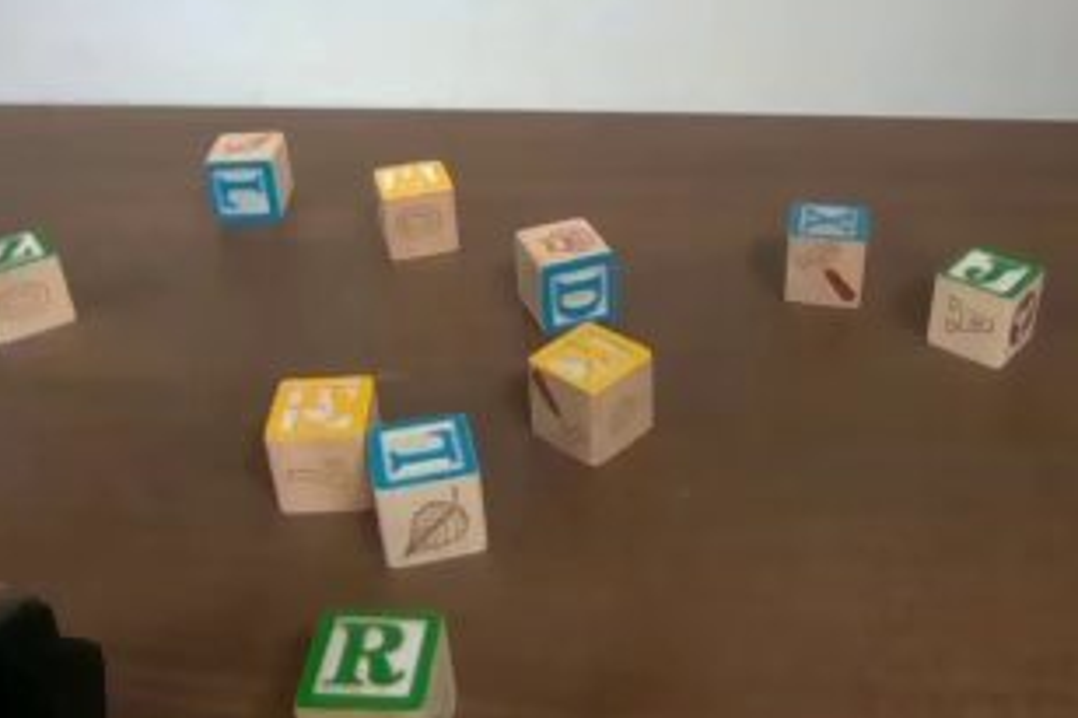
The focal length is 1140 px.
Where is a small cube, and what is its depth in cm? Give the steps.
Pixel: (589, 380)
Edge pixels: (591, 327), (591, 464)
Apparent size = 464 - 327 = 137 px
Physical size ≈ 4.5 cm
Depth = focal length · physical size / apparent size = 1140 · 4.5 / 137 = 37.4 cm
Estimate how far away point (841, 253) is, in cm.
44.7
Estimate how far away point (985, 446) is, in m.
0.378
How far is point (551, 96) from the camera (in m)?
0.627
